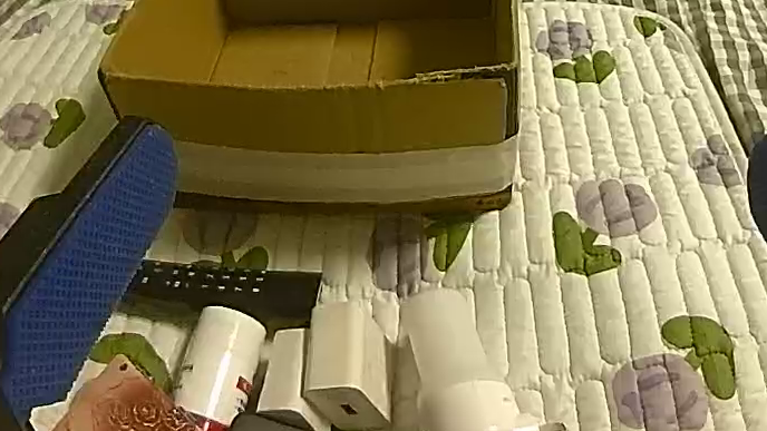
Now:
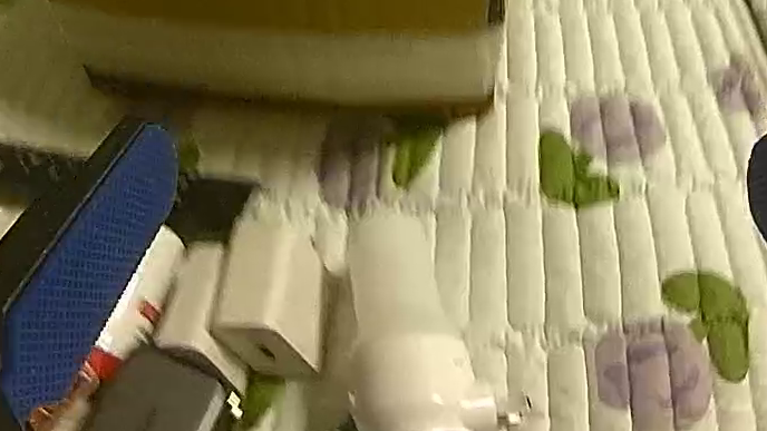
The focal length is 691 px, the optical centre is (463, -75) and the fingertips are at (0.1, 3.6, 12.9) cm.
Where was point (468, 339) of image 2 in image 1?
[510, 383]
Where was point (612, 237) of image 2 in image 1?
[618, 297]
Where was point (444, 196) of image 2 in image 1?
[478, 273]
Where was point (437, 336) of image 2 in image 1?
[486, 381]
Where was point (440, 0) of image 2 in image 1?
[466, 119]
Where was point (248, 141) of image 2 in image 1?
[308, 241]
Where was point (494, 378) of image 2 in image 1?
[534, 411]
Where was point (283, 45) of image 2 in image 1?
[334, 161]
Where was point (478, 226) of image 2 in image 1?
[509, 295]
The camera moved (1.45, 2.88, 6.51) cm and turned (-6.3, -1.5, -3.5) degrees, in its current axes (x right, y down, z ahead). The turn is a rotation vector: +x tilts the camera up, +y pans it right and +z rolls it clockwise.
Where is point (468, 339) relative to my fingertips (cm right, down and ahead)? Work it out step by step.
In image 1: (510, 383)
Lens distortion: too large to triangulate
Depth: about 22.5 cm
Right of the camera: about 0.2 cm
Down from the camera: about 15.5 cm
From the fingertips = (right, down, depth) - fingertips = (0.2, 15.5, 22.5) - (0.1, 3.6, 12.9) = (0.1, 11.9, 9.6) cm
If I closed now, would that point be between the fingertips? no
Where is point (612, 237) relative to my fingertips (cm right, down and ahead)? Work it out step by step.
In image 1: (618, 297)
Lens distortion: too large to triangulate
Depth: about 25.1 cm
Right of the camera: about 6.0 cm
Down from the camera: about 12.5 cm
From the fingertips = (right, down, depth) - fingertips = (6.0, 12.5, 25.1) - (0.1, 3.6, 12.9) = (5.9, 8.9, 12.2) cm
If I closed now, would that point be between the fingertips? no
